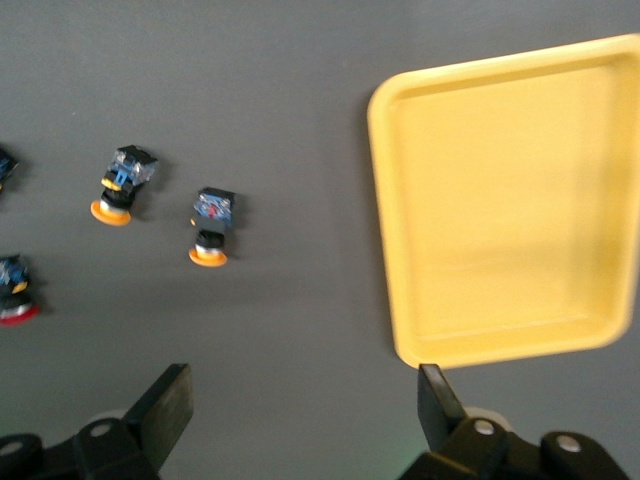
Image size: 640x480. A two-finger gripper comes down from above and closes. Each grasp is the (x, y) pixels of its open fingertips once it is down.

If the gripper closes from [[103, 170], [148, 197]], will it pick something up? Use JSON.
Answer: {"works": true}

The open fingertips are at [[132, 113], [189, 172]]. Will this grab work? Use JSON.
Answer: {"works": false, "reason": "misses"}

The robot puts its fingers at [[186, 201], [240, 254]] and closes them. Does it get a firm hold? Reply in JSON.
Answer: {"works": true}

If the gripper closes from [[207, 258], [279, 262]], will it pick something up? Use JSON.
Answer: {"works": false, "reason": "finger_hits_object"}

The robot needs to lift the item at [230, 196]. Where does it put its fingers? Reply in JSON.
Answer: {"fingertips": [[187, 218], [241, 230]]}

